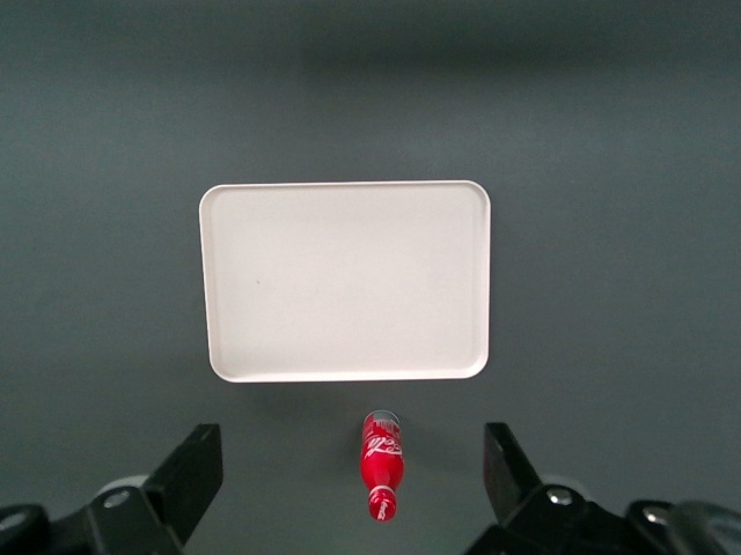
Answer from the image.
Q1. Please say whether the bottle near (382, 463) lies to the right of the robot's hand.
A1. Yes.

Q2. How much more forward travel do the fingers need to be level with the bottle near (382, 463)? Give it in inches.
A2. 13.1

